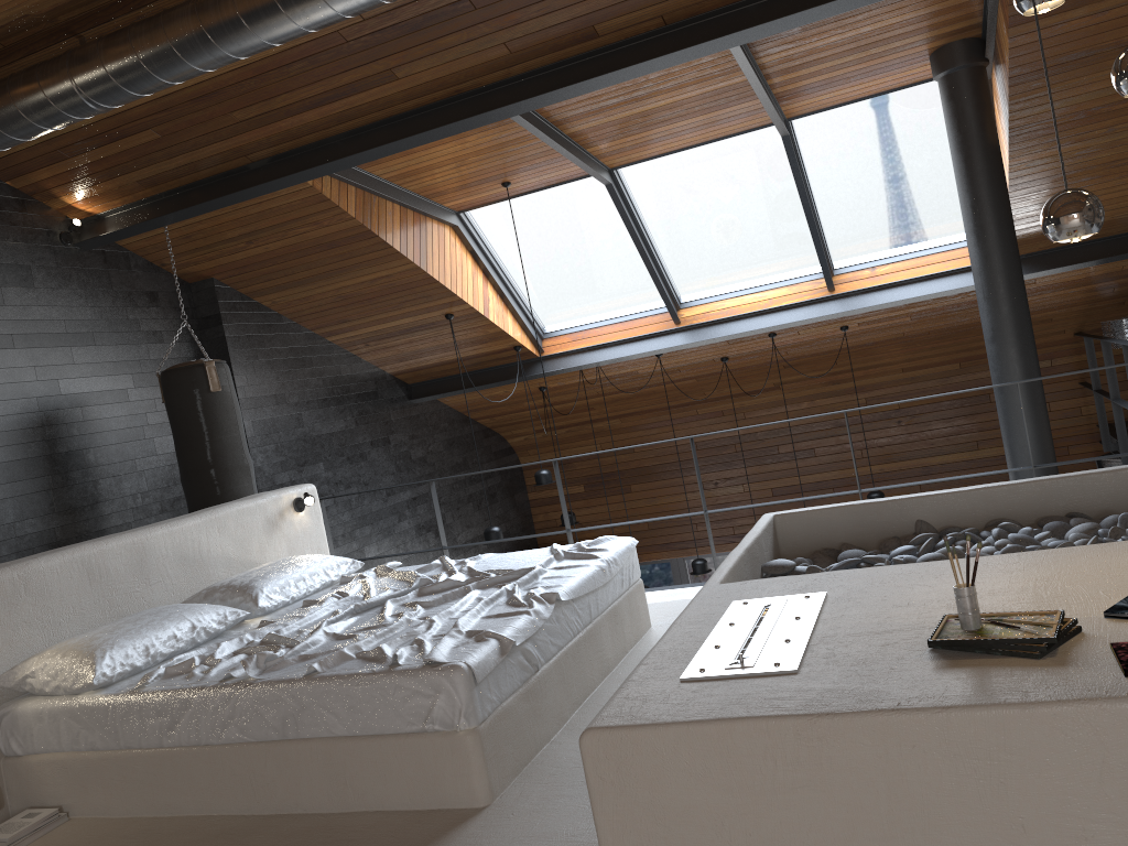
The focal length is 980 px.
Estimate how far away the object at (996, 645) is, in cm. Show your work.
Edge pixels: (932, 640), (1073, 638)
Physical size ~ 33.7 cm
Size in pixels = sqrt((1073 - 932)**2 + (640 - 638)**2) = 141 px
Depth = focal length * physical size / size in pixels = 980 * 33.7 / 141 = 234.2 cm
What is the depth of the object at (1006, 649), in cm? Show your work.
Edge pixels: (943, 649), (1080, 625)
Physical size ~ 33.0 cm
Size in pixels = sqrt((1080 - 943)**2 + (649 - 625)**2) = 139 px
Depth = focal length * physical size / size in pixels = 980 * 33.0 / 139 = 232.7 cm
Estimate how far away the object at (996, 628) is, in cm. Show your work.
Edge pixels: (935, 629), (1061, 626)
Physical size ~ 30.0 cm
Size in pixels = sqrt((1061 - 935)**2 + (629 - 626)**2) = 126 px
Depth = focal length * physical size / size in pixels = 980 * 30.0 / 126 = 233.3 cm
